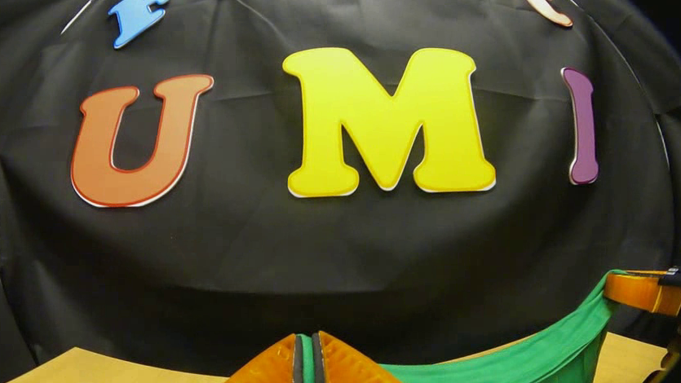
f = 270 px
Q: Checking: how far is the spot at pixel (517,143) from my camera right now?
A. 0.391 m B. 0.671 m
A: A
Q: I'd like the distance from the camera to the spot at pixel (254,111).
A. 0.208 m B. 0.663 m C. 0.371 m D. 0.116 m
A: C
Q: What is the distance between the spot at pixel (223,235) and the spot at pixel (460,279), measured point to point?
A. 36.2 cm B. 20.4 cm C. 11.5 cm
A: A
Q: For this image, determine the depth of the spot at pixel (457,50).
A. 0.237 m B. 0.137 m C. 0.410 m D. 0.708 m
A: C
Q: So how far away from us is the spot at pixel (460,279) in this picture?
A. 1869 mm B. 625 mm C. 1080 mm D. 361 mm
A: D
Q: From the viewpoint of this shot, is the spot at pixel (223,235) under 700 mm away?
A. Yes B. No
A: A
